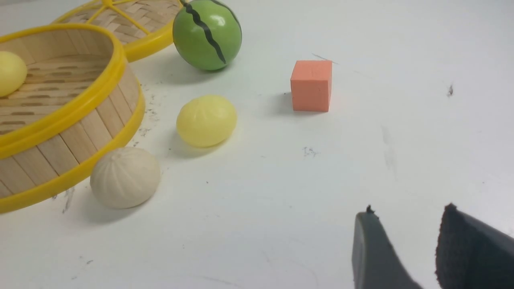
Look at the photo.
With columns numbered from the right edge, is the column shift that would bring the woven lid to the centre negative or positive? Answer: negative
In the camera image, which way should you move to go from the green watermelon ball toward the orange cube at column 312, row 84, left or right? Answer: right
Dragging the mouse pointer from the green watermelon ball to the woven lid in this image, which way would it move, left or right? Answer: left
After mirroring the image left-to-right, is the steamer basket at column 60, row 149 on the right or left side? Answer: right
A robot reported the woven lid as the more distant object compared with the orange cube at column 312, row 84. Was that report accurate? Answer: yes
